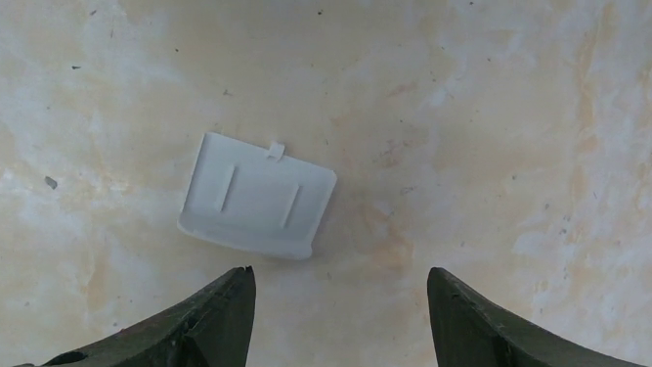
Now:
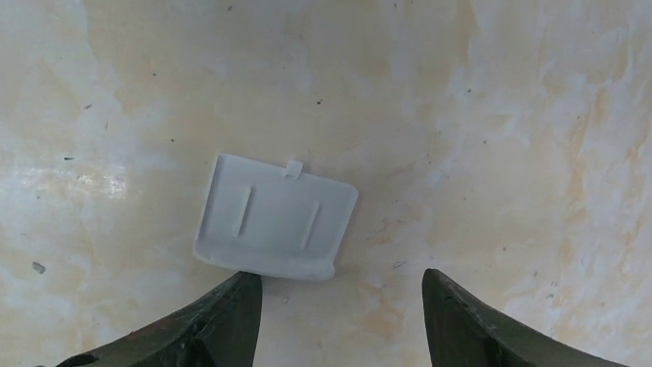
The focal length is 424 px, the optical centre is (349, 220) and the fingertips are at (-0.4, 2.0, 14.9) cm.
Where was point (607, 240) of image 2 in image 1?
[620, 171]
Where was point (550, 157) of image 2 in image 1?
[557, 77]
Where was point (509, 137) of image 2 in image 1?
[514, 55]
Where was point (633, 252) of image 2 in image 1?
[649, 186]
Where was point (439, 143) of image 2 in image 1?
[442, 58]
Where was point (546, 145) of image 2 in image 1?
[553, 64]
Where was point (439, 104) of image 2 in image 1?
[441, 15]
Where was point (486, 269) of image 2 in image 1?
[495, 199]
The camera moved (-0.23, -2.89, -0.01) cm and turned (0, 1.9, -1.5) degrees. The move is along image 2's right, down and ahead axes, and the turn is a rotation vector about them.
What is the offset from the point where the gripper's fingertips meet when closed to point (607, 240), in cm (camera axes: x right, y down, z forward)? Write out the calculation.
Match in image 1: (620, 171)
Lens distortion: small
Without the rotation = (620, 171) rotated by (0, -1.9, 1.5) degrees = (602, 179)
Shift in y = 179 - 240 = -61 px
Pixels from centre = 179 - 220 = -41 px
Depth = (focal length * move down - pixels from centre * move ahead) / shift = (424 * (-2.89) - (-41) * (-0.01)) / (-61) = (-1225.36 - 0.41) / (-61) = -1225.77 / (-61) = 20.1 cm
Right of the camera = (x - centre x) * depth / focal length = (607 - 349) * 20.1 / 424 = 12.2 cm
Down from the camera = (y - centre y) * depth / focal length = (240 - 220) * 20.1 / 424 = 0.9 cm
Offset = (right, down, depth) - fingertips = (12.2, 0.9, 20.1) - (-0.4, 2.0, 14.9) = (12.6, -1.1, 5.2) cm
Would the fingertips close on that exact spot? no
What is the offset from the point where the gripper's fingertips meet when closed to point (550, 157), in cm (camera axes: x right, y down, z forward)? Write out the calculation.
Match in image 1: (557, 77)
Lens distortion: small
Without the rotation = (557, 77) rotated by (0, -1.9, 1.5) degrees = (543, 84)
Shift in y = 84 - 157 = -73 px
Pixels from centre = 84 - 220 = -136 px
Depth = (focal length * move down - pixels from centre * move ahead) / shift = (424 * (-2.89) - (-136) * (-0.01)) / (-73) = (-1225.36 - 1.36) / (-73) = -1226.72 / (-73) = 16.8 cm
Right of the camera = (x - centre x) * depth / focal length = (550 - 349) * 16.8 / 424 = 8.0 cm
Down from the camera = (y - centre y) * depth / focal length = (157 - 220) * 16.8 / 424 = -2.5 cm
Offset = (right, down, depth) - fingertips = (8.0, -2.5, 16.8) - (-0.4, 2.0, 14.9) = (8.4, -4.5, 1.9) cm
Would the fingertips close on that exact spot? no
